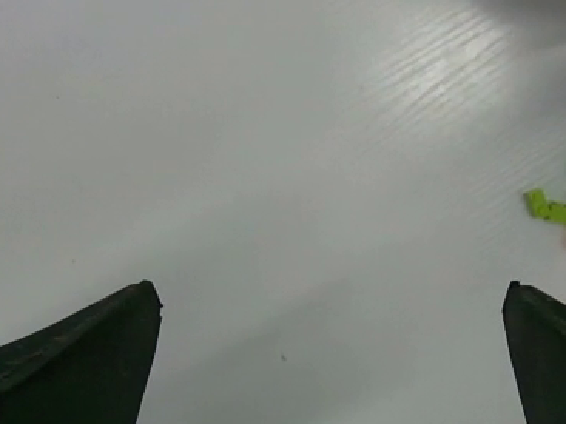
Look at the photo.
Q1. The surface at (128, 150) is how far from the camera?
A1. Around 13.9 inches

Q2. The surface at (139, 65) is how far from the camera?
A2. Around 13.7 inches

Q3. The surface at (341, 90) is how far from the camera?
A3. Around 13.2 inches

